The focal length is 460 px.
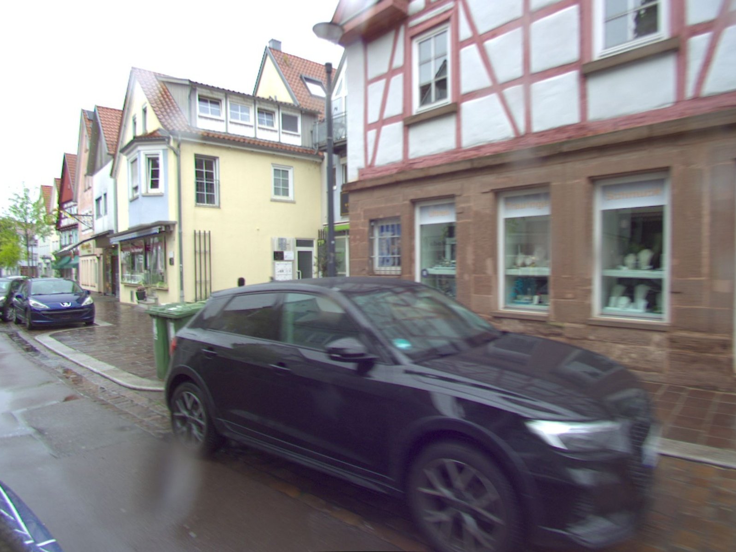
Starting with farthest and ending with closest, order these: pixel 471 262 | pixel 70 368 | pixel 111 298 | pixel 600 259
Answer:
pixel 111 298
pixel 70 368
pixel 471 262
pixel 600 259

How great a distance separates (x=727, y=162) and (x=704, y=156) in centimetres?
22

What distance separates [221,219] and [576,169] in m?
14.6

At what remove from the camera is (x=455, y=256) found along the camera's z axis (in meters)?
8.03

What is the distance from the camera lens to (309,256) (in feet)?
67.6

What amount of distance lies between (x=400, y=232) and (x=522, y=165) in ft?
7.75

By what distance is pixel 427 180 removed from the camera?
7530 mm

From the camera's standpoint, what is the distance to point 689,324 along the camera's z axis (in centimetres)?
501

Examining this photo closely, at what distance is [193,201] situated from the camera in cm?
1721

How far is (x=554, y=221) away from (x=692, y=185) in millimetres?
1588

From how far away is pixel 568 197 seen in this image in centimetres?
593

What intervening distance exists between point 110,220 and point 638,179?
2681cm

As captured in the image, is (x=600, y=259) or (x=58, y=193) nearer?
(x=600, y=259)

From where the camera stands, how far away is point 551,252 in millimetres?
6219

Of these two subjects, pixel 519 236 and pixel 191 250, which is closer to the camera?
pixel 519 236

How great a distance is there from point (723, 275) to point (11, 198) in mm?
31527

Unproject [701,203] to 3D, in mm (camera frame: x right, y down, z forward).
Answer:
(3614, -769, 4924)

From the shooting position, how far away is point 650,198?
5398 mm

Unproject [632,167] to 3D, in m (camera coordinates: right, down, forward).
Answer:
(3.13, -1.25, 5.39)

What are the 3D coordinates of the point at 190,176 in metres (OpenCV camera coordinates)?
(-6.58, -3.58, 17.06)

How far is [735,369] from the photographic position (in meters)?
4.72

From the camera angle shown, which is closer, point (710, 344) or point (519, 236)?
point (710, 344)

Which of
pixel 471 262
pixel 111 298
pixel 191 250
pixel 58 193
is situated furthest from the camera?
pixel 58 193
